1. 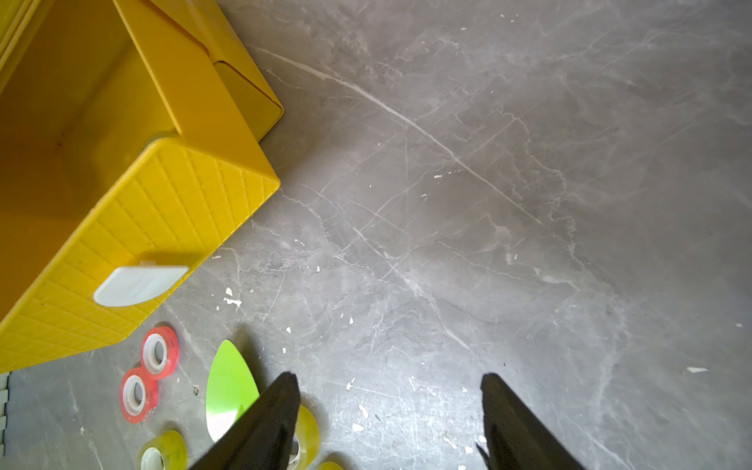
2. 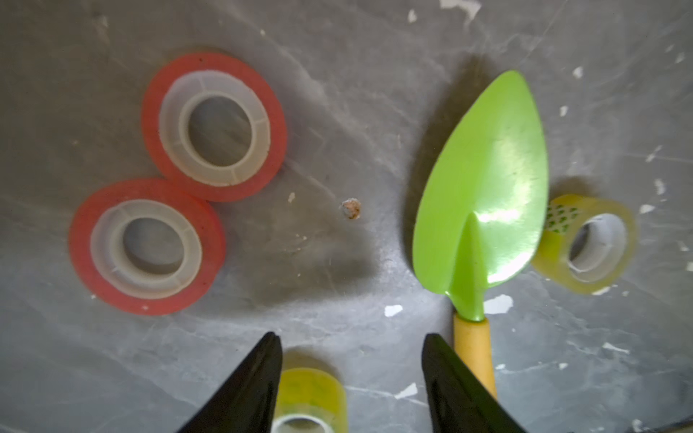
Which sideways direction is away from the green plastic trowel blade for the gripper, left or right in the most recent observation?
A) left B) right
A) left

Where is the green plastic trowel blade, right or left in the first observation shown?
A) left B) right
A) left

